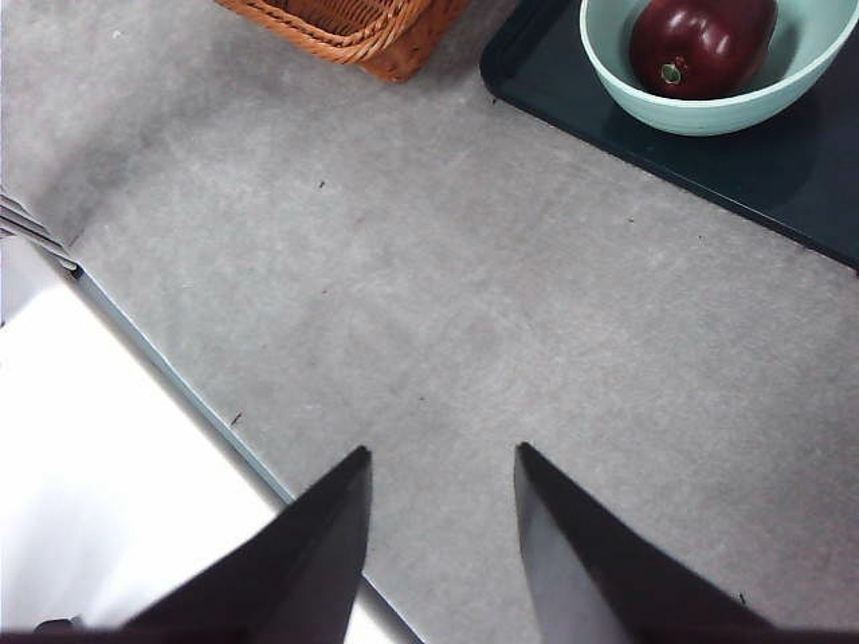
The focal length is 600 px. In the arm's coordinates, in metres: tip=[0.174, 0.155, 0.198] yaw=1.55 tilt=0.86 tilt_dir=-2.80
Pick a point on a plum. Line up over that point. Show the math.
Plum: pixel (701, 44)
Going straight down, the gripper lands at: (586, 535)
Gap right in the picture: about 0.079 m
Gap up in the picture: about 0.207 m
Picture right, in the arm's axes = (cos(yaw), sin(yaw)) = (cos(1.55), sin(1.55)) = (0.021, 1.000)
Picture up, in the arm's axes = (-sin(yaw), cos(yaw)) = (-1.000, 0.021)
Move = gap right * picture right + gap up * picture up = 0.079 * (0.021, 1.000) + 0.207 * (-1.000, 0.021) = (-0.205, 0.083) m
New position = tip + move = (0.174, 0.155) + (-0.205, 0.083) = (-0.031, 0.238) m
Distance to move = sqrt((-0.205)^2 + 0.083^2) = 0.221 m
Lined up already (within 0.02 m)? 0.221 >= 0.02, so no
